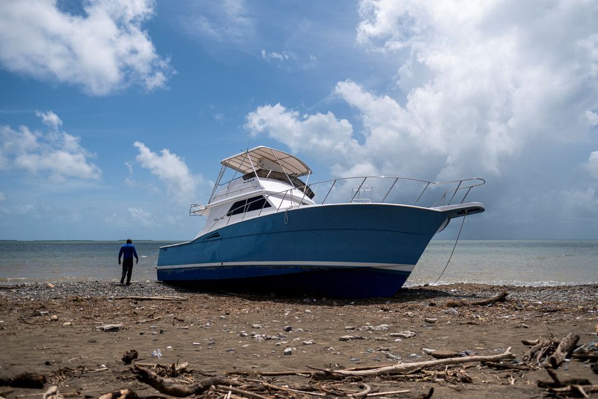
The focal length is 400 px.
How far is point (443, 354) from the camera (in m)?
4.648
